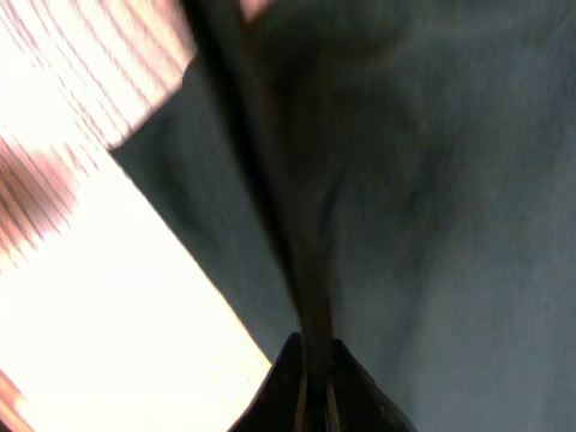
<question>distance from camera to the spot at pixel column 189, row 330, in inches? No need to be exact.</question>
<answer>The depth is 8 inches.</answer>
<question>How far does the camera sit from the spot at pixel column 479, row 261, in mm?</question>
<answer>The camera is 177 millimeters from the spot at pixel column 479, row 261.</answer>
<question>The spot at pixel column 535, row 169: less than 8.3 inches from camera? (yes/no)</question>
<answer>yes</answer>
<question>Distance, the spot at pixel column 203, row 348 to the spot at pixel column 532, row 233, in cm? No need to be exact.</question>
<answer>Somewhere around 17 centimeters.</answer>
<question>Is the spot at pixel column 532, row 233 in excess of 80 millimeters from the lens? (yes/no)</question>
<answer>yes</answer>
